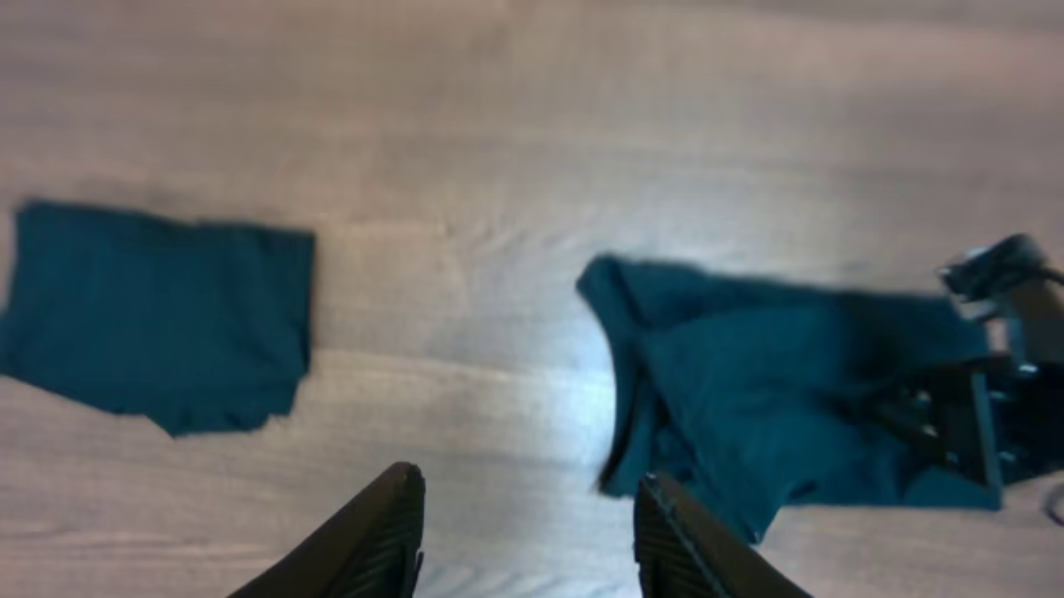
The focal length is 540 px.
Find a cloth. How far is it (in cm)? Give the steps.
Pixel: (157, 321)
Edge pixels: (145, 414), (169, 221)
Size in pixels = √((169 − 145)² + (414 − 221)²) = 194 px
True size ≈ 15.7 cm
Depth = focal length × true size ÷ size in pixels = 540 × 15.7 ÷ 194 = 43.7 cm
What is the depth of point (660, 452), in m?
0.441
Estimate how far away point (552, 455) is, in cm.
44.7
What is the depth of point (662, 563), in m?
0.079
